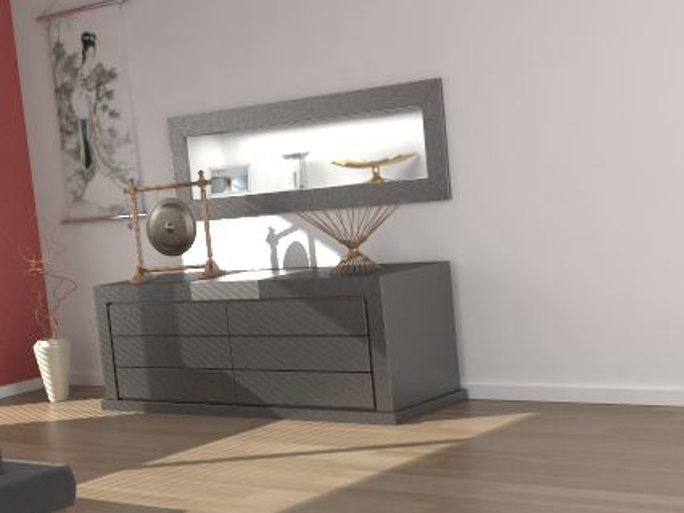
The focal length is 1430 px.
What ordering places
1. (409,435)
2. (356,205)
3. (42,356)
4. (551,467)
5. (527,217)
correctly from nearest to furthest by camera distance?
(551,467) → (409,435) → (527,217) → (356,205) → (42,356)

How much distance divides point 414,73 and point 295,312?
1144 millimetres

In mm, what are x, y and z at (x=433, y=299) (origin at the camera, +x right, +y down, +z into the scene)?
(379, 185, 6047)

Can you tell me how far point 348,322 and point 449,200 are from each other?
732 mm

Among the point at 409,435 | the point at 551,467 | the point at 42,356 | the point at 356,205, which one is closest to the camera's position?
the point at 551,467

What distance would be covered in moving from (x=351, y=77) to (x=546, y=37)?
964 millimetres

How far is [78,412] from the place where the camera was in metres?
6.84

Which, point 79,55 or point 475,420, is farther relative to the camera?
point 79,55

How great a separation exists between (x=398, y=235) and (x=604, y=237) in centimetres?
98

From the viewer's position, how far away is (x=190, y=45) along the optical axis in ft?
22.9

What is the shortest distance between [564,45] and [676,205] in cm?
77

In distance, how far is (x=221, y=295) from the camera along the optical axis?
629cm

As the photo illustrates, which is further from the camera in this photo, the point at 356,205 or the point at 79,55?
the point at 79,55

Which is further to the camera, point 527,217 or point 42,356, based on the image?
point 42,356

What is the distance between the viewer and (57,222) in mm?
7730

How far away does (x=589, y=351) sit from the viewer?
5.87 metres

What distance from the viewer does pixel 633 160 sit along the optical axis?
223 inches

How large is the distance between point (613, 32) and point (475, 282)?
3.84ft

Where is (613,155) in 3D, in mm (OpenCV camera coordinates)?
(1041, -384, 5721)

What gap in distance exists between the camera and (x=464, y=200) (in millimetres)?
6151

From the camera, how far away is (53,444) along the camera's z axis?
6036 millimetres

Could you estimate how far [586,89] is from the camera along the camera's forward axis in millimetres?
5760

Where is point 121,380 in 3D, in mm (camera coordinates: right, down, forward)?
(-1052, 591, 6748)
